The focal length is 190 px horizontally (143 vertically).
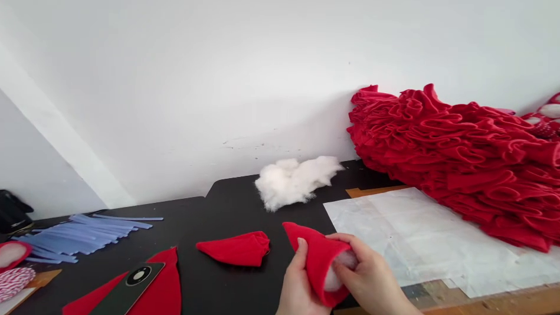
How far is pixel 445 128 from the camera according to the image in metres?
0.367

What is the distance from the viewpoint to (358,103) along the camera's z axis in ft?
1.988

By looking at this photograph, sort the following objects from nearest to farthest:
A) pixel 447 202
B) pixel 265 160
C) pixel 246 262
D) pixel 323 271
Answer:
pixel 323 271, pixel 246 262, pixel 447 202, pixel 265 160

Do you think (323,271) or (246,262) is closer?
(323,271)

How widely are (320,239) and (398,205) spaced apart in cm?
31.4

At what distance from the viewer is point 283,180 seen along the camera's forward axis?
566 mm

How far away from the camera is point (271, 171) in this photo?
1.919 feet

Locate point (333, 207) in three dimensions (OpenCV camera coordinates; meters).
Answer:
(0.147, 0.183, 0.523)

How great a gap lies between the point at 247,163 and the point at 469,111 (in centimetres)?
70.5

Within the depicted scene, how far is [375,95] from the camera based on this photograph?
1.890ft

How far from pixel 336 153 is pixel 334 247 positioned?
21.68 inches

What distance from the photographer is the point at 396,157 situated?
1.603 feet

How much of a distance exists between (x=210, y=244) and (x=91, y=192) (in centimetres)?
55.6

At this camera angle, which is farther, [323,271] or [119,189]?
[119,189]

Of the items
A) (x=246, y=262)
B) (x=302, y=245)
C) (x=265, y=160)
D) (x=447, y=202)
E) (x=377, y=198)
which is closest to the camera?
(x=302, y=245)

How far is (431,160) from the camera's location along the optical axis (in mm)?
419

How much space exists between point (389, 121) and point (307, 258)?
1.463 ft

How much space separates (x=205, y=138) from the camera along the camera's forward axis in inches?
27.74

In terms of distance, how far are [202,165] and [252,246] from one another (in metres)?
0.468

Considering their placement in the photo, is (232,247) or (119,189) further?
(119,189)

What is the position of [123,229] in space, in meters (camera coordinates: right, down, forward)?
(-0.464, 0.284, 0.592)

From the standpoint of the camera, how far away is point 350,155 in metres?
0.762

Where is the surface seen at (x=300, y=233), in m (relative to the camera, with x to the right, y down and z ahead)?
(0.034, 0.166, 0.321)
